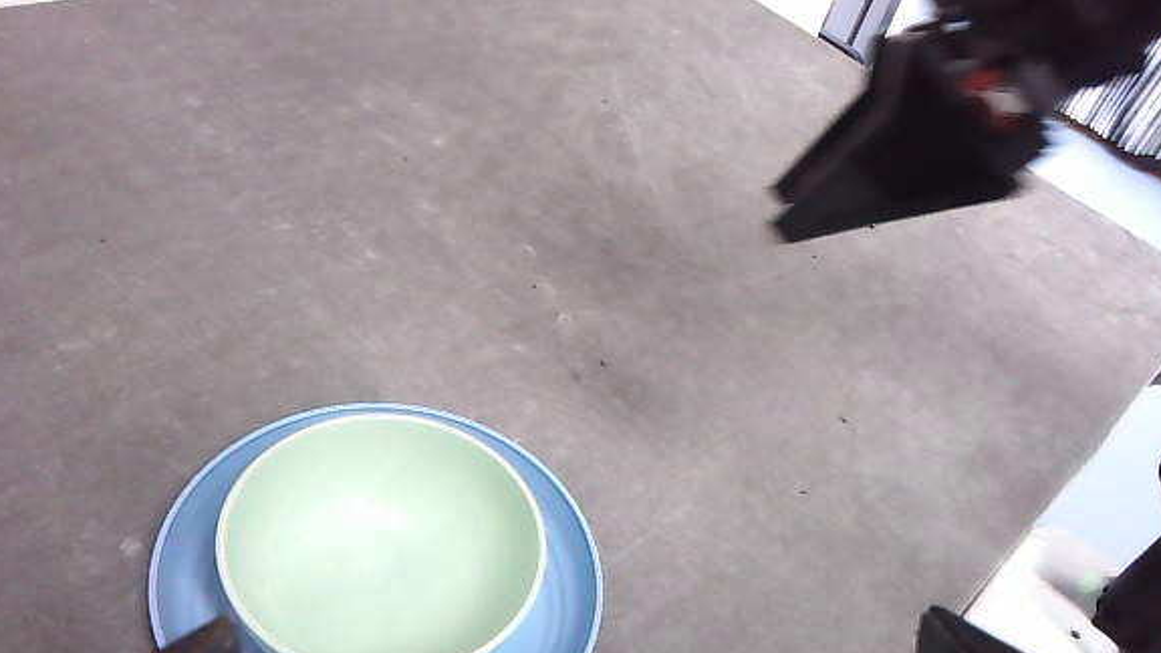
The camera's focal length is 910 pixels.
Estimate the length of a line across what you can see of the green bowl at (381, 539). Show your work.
Real size ≈ 14.4 cm
Edges: (218, 570), (544, 529)
Size in the image = √((544 - 218)² + (570 - 529)²) = 329 px
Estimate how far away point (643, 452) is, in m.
0.539
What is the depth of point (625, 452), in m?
0.535
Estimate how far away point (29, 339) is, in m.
0.487
